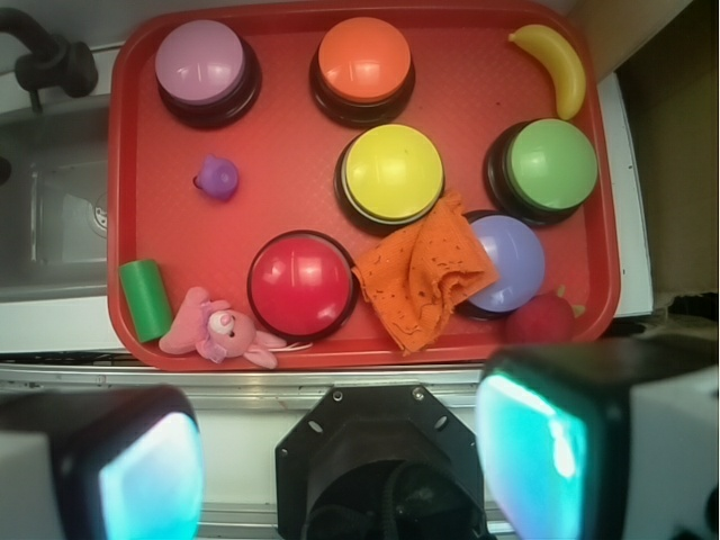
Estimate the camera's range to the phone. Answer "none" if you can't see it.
none

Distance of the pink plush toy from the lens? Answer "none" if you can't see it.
10.5 inches

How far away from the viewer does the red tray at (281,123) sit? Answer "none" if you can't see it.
12.0 inches

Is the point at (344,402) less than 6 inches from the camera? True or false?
False

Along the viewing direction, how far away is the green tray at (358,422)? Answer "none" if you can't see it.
none

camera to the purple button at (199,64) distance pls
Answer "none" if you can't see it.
11.0 inches

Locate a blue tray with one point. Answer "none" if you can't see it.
none

